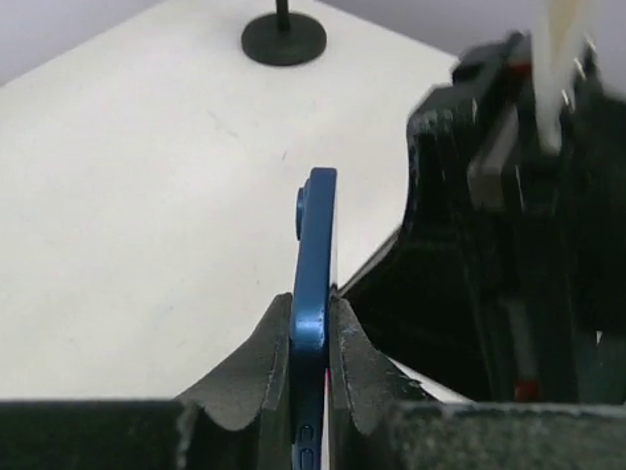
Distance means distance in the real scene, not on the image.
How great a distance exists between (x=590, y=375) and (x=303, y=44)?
58.2 cm

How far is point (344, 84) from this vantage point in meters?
0.618

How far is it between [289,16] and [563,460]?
2.337 feet

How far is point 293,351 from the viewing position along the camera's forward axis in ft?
0.350

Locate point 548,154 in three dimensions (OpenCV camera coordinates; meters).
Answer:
(0.054, -0.019, 0.119)

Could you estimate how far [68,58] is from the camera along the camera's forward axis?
645 mm

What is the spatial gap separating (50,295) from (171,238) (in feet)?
0.366

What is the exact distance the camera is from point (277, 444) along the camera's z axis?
0.219ft

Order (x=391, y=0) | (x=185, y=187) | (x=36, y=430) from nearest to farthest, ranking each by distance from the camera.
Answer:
1. (x=36, y=430)
2. (x=185, y=187)
3. (x=391, y=0)

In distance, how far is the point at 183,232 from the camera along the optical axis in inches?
19.01

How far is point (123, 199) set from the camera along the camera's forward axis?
19.96 inches

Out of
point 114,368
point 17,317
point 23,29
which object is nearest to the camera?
point 114,368

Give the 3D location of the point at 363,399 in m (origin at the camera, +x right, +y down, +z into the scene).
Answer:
(0.007, 0.024, 0.077)

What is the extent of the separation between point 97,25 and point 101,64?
61 mm

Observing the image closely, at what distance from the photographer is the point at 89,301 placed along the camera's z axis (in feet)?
1.435

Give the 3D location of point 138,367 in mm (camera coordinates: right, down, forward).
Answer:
(-136, 103, 401)

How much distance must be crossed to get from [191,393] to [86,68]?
0.651 m

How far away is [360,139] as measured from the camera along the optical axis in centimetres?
55.9

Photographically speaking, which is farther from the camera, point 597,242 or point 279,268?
point 279,268

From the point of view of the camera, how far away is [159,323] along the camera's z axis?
1.392 feet

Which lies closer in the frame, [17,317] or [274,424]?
[274,424]

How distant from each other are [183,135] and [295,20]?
0.784 ft
